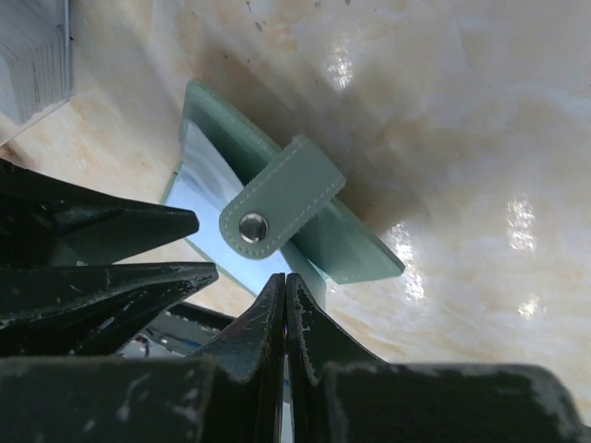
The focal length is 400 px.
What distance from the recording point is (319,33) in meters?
0.127

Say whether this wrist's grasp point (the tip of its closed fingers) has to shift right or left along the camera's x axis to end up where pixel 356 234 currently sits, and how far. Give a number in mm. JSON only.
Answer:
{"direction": "right", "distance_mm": 27}

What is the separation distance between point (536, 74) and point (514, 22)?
1.5 cm

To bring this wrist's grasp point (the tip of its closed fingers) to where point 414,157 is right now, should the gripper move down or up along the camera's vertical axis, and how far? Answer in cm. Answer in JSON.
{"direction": "up", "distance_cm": 4.4}

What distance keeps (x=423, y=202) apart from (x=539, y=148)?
0.046 meters

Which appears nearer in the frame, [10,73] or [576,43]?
[576,43]

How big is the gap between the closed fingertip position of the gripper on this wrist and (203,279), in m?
0.049

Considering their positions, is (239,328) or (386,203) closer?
(239,328)

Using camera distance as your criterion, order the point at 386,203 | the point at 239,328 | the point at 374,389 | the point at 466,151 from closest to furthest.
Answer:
the point at 374,389, the point at 239,328, the point at 466,151, the point at 386,203

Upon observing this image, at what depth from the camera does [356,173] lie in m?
0.161

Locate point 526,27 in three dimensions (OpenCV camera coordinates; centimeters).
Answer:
(5.7, -4.8, 9.8)

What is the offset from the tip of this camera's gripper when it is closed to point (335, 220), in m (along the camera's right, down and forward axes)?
(0.019, -0.022, 0.005)

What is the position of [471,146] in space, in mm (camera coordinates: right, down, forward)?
(56, -24, 127)

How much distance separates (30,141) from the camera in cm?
31.9

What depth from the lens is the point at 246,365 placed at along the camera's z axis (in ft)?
0.228

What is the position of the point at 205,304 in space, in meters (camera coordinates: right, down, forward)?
(-0.085, 0.078, 0.378)

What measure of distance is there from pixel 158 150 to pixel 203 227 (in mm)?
51

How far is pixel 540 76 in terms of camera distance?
0.103 meters

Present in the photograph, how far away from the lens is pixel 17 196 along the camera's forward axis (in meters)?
0.141

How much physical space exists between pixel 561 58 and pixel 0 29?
0.213m

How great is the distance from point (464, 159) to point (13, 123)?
8.89 inches

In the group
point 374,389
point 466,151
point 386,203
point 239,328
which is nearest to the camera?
point 374,389

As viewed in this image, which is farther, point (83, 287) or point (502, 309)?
point (502, 309)

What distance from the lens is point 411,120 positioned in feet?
0.433

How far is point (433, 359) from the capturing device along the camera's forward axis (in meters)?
0.232

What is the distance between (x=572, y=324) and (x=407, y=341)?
0.093 m

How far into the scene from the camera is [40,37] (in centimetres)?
18.2
